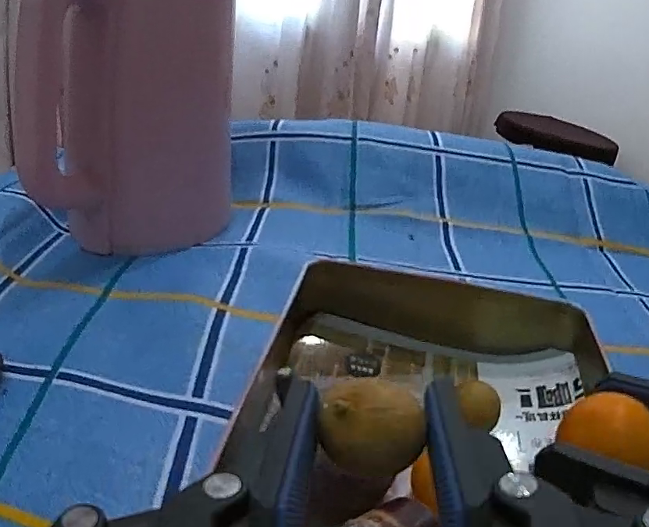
From the viewpoint of this photo, the brownish-green fruit seen at [371, 426] is 10.5 cm away.
The estimated distance from the metal tray seen at [440, 297] to the brownish-green fruit seen at [371, 426] is 14.5 cm.
The distance between the camera and the pink jug seen at [127, 100] comes out to 27.7 cm.
The distance from the camera to the small yellow fruit seen at [479, 404] is 19.1 cm.
The camera sees the metal tray seen at [440, 297] at a depth of 24.1 cm.
Measured point to point, the pink jug seen at [127, 100] and the point at [592, 108] are 252.7 cm apart.
When the point at [159, 243] and the point at [557, 507] are compared by distance to the camera, the closer is the point at [557, 507].
